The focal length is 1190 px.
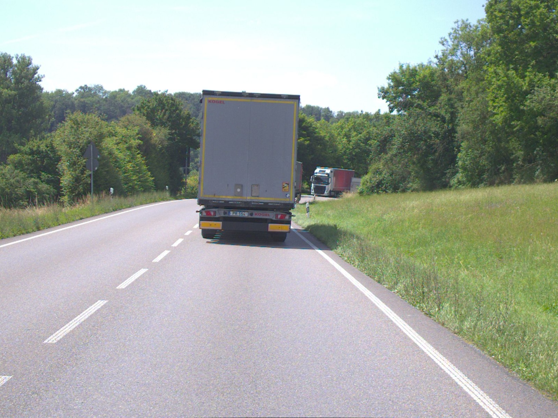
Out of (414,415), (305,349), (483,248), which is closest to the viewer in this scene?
(414,415)

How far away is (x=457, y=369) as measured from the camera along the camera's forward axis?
32.8ft

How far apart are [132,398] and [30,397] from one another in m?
0.70

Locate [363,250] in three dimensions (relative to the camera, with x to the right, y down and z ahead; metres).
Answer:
(1.86, 0.91, 26.40)

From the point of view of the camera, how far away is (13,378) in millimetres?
9070

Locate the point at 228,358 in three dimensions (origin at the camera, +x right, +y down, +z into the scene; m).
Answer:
(-0.43, 1.28, 10.25)

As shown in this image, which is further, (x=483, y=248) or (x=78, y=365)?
(x=483, y=248)

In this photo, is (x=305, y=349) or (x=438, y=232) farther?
(x=438, y=232)

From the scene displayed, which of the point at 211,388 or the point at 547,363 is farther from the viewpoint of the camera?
the point at 547,363

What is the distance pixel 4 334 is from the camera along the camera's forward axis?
11.5 metres

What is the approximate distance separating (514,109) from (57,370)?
69.1 metres

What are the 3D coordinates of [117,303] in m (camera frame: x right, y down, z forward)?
(-1.98, 1.15, 14.62)

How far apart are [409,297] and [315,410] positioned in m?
8.43

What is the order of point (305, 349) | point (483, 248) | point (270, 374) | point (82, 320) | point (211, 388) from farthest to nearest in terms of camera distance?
point (483, 248) → point (82, 320) → point (305, 349) → point (270, 374) → point (211, 388)

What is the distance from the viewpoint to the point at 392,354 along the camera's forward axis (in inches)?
424

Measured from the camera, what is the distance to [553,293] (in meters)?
17.3

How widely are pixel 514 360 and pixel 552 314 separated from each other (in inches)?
135

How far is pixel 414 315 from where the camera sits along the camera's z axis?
1423 cm

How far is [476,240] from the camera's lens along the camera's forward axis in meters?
29.6

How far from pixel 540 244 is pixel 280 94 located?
327 inches

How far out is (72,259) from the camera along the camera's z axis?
21741 millimetres

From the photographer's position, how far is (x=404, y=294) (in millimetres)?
16987

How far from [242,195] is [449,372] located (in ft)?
69.0
